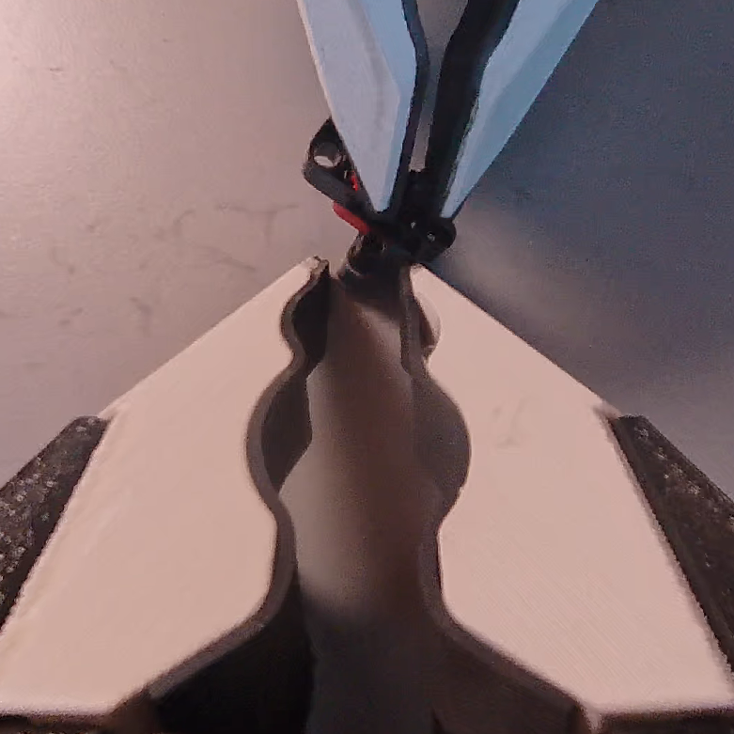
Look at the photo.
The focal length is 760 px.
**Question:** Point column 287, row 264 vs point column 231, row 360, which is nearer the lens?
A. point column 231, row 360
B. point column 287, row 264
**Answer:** A

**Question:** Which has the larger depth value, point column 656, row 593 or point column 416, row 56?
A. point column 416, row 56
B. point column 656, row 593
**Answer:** A

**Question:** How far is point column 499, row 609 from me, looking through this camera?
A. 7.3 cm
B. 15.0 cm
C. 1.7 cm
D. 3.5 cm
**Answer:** A

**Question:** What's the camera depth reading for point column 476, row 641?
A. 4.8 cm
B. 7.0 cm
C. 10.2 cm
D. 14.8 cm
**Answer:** B

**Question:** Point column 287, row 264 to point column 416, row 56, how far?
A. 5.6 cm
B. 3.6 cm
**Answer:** A

